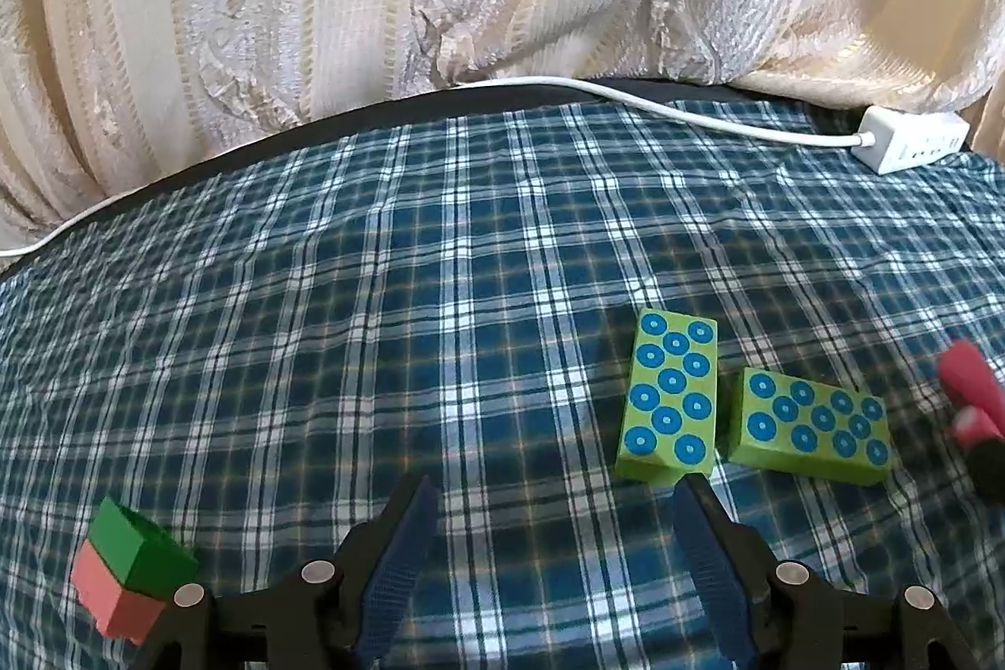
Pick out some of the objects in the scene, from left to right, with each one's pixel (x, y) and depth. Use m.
green block: [668, 426]; 0.138 m
green block: [780, 422]; 0.137 m
white power strip: [903, 141]; 0.239 m

